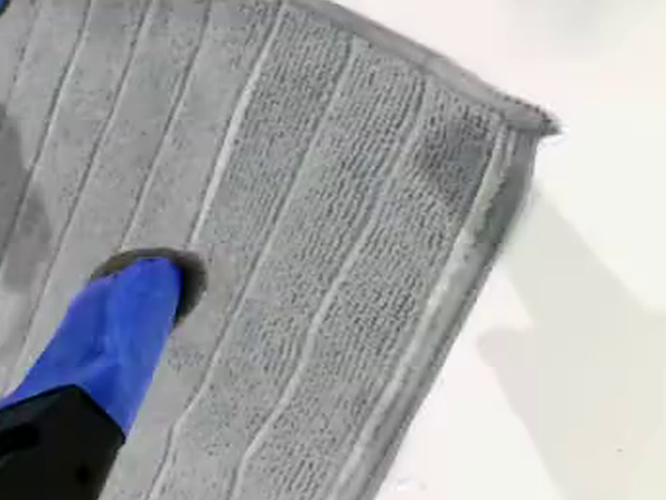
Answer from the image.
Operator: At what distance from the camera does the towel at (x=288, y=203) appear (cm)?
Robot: approximately 22.2 centimeters
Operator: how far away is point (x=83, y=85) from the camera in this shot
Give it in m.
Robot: approximately 0.262 meters
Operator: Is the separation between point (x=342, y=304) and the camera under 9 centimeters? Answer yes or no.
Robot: no
